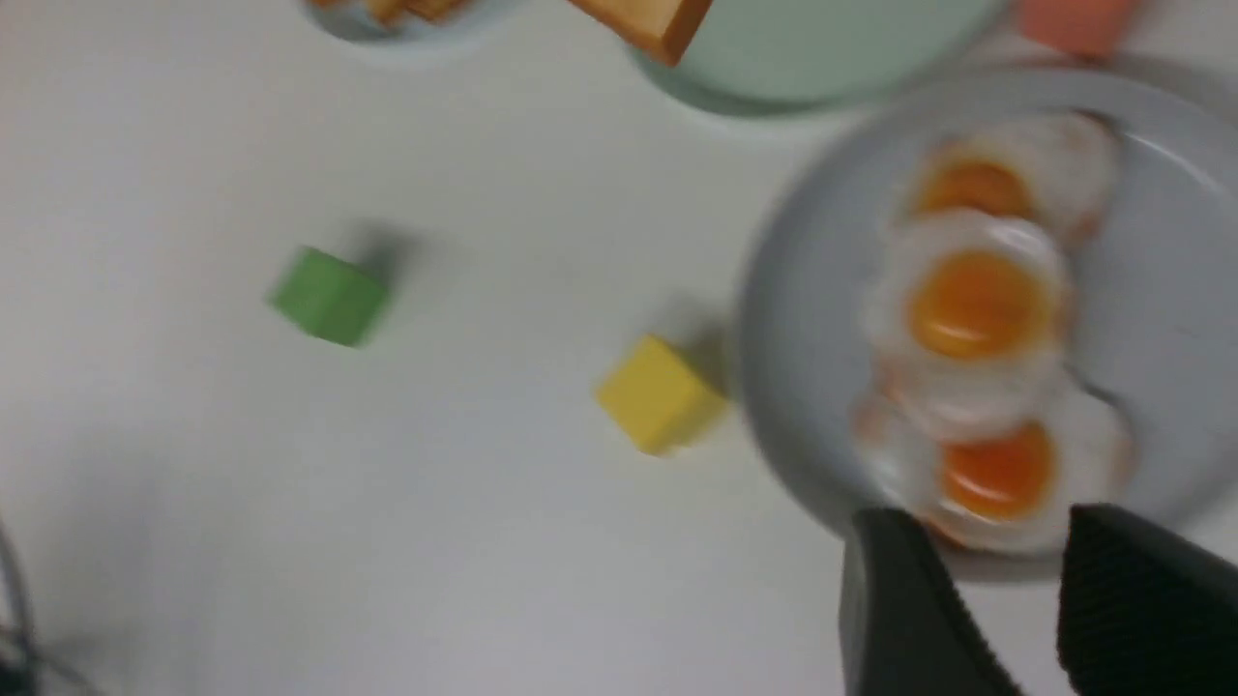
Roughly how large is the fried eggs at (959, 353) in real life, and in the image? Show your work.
True span ≈ 8.3 cm
Edges: (945, 440), (983, 213)
Apparent span = sqrt((983 - 945)^2 + (440 - 213)^2) = 230 px
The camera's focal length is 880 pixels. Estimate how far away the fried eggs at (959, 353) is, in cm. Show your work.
Depth = focal length * true span / apparent span = 880 * 8.3 / 230 = 31.8 cm
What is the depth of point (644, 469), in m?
0.369
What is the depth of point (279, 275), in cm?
47.9
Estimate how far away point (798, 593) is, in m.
0.334
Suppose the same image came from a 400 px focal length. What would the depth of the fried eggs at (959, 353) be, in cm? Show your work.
Depth = focal length * true span / apparent span = 400 * 8.3 / 230 = 14.4 cm
